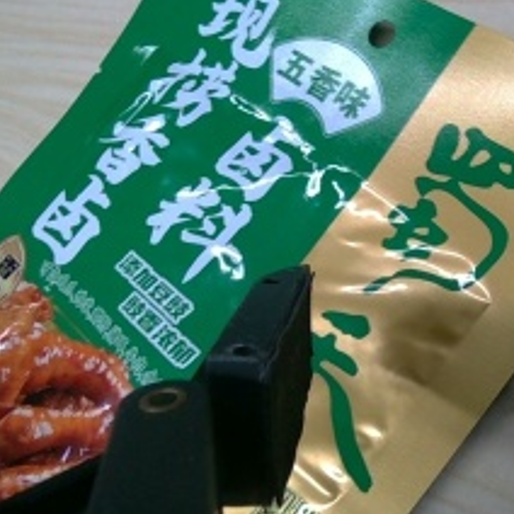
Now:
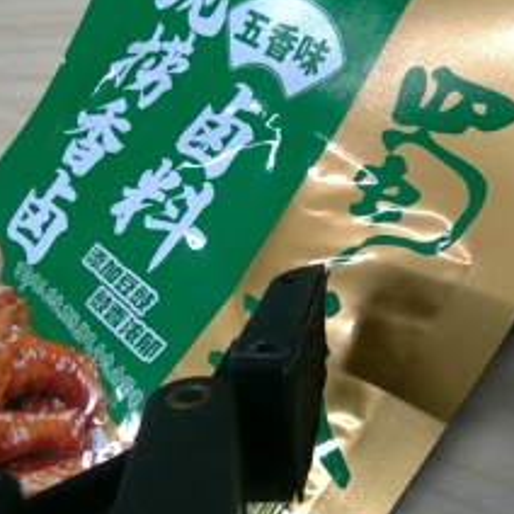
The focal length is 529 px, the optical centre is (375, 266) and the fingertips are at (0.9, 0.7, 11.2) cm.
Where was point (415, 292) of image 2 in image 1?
[439, 322]
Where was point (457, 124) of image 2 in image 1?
[484, 179]
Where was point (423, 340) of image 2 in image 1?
[444, 365]
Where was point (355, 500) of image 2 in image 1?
[375, 504]
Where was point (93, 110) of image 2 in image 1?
[130, 122]
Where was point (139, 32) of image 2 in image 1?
[180, 54]
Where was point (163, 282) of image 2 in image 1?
[198, 293]
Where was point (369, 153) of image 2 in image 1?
[403, 195]
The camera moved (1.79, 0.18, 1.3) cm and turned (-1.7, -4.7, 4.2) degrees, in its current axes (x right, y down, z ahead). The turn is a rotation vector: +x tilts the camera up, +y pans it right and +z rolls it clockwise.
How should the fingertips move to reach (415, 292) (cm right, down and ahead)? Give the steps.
Same point in image 1: (439, 322)
Lens distortion: small
With the camera's turn undone = (439, 322) rotated by (1.7, 4.7, -4.2) degrees = (487, 300)
Disparity in x = 487 - 415 = 72 px
Pixels from centre = 487 - 375 = 112 px
Depth = (focal length × move right - pixels from centre × move ahead) / disparity = (529 × 1.79 - 112 × 1.3) / 72 = (946.91 - 145.6) / 72 = 801.31 / 72 = 11.1 cm
Right of the camera = (x - centre x) × depth / focal length = (415 - 375) × 11.1 / 529 = 0.8 cm
Down from the camera = (y - centre y) × depth / focal length = (292 - 266) × 11.1 / 529 = 0.5 cm
Offset = (right, down, depth) - fingertips = (0.8, 0.5, 11.1) - (0.9, 0.7, 11.2) = (-0.1, -0.2, -0.1) cm
Would closing now pinch that exact spot? yes
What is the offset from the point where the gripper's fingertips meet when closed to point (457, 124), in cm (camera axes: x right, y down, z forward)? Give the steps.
Same point in image 1: (484, 179)
Lens distortion: small
With the camera's turn undone = (484, 179) rotated by (1.7, 4.7, -4.2) degrees = (523, 151)
Disparity in x = 523 - 457 = 66 px
Pixels from centre = 523 - 375 = 148 px
Depth = (focal length × move right - pixels from centre × move ahead) / disparity = (529 × 1.79 - 148 × 1.3) / 66 = (946.91 - 192.4) / 66 = 754.51 / 66 = 11.4 cm
Right of the camera = (x - centre x) × depth / focal length = (457 - 375) × 11.4 / 529 = 1.8 cm
Down from the camera = (y - centre y) × depth / focal length = (124 - 266) × 11.4 / 529 = -3.1 cm
Offset = (right, down, depth) - fingertips = (1.8, -3.1, 11.4) - (0.9, 0.7, 11.2) = (0.9, -3.8, 0.2) cm
Would closing now pinch that exact spot? no
